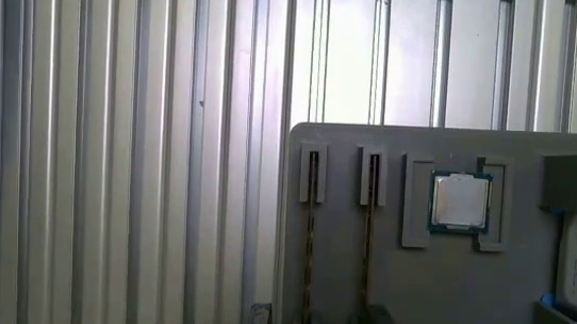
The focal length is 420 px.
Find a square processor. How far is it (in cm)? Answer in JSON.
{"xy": [460, 195], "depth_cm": 25.3}
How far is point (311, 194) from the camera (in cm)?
25.8
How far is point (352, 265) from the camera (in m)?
0.270
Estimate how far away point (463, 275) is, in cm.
26.6
